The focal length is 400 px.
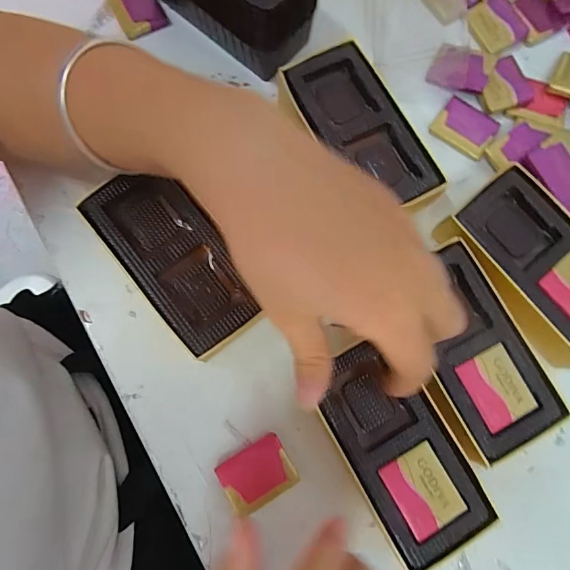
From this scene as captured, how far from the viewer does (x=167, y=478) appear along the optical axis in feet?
0.743

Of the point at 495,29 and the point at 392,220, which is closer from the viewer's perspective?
the point at 392,220

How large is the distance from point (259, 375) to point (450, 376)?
0.357ft

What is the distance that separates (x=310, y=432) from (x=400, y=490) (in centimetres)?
5.9

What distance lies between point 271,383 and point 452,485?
0.366 ft

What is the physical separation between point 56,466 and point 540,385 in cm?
29.1

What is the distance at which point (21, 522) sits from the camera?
0.690 feet

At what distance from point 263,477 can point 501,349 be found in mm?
151

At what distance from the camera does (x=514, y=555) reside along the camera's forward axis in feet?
0.731

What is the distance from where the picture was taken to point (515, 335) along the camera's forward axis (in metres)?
0.222

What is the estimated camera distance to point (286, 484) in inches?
8.76

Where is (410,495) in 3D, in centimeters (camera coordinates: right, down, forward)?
(6.4, 10.9, 20.0)

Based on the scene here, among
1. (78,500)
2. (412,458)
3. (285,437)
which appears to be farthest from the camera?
(78,500)

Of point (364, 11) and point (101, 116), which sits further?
point (364, 11)

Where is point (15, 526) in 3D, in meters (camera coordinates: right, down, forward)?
(-0.143, 0.128, 0.206)

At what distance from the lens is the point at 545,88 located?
28.6cm

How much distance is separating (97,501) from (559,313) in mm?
326

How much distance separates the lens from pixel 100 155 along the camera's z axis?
188mm

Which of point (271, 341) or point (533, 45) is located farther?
point (533, 45)

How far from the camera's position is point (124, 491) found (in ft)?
1.035

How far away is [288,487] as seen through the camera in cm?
22.2

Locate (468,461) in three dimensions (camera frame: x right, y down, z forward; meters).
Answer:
(0.096, 0.093, 0.205)

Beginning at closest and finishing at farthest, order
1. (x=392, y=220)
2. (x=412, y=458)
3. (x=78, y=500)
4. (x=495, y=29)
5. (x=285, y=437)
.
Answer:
(x=392, y=220), (x=412, y=458), (x=285, y=437), (x=78, y=500), (x=495, y=29)
